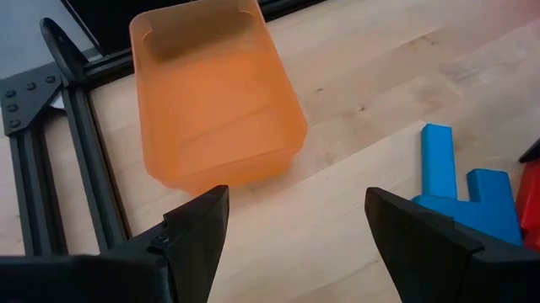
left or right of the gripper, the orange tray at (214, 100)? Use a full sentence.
The orange tray at (214, 100) lies to the gripper's left.
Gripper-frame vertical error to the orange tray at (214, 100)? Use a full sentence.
According to the wrist camera, the orange tray at (214, 100) sits relative to the claw's center line at 0.8 centimeters up.
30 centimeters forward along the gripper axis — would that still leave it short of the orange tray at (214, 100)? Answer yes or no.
No
